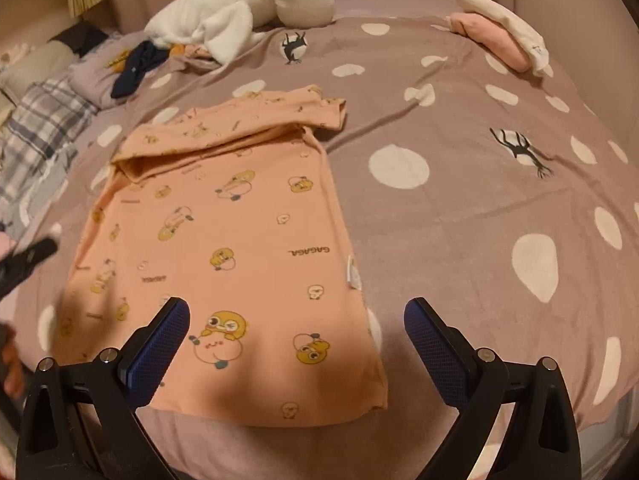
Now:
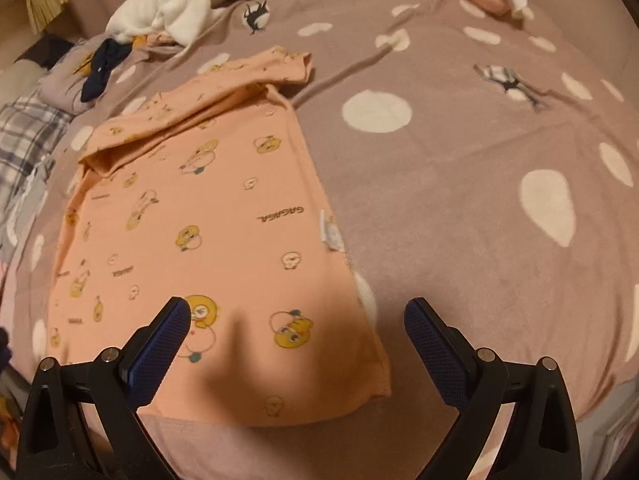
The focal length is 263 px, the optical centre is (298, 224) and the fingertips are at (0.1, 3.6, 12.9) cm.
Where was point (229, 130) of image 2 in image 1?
[265, 164]
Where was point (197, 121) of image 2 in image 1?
[234, 148]
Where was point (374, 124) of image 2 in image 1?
[396, 180]
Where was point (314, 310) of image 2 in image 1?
[332, 335]
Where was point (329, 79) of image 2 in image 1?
[360, 129]
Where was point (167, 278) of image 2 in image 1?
[199, 293]
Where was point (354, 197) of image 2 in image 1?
[373, 245]
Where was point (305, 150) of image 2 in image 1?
[335, 196]
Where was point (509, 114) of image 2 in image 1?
[515, 180]
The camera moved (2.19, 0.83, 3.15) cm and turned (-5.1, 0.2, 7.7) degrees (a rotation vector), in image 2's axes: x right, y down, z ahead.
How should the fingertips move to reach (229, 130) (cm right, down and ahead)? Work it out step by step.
Same point in image 1: (265, 164)
Lens distortion: too large to triangulate
Depth ~ 24.5 cm
Right of the camera ~ -7.0 cm
Down from the camera ~ -9.4 cm
Offset = (right, down, depth) - fingertips = (-7.0, -9.4, 24.5) - (0.1, 3.6, 12.9) = (-7.1, -13.0, 11.6) cm
Between the fingers? no
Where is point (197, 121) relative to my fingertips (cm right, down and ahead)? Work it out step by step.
Same point in image 1: (234, 148)
Lens distortion: too large to triangulate
Depth ~ 27.4 cm
Right of the camera ~ -11.8 cm
Down from the camera ~ -12.0 cm
Offset = (right, down, depth) - fingertips = (-11.8, -12.0, 27.4) - (0.1, 3.6, 12.9) = (-11.9, -15.6, 14.5) cm
Between the fingers? no
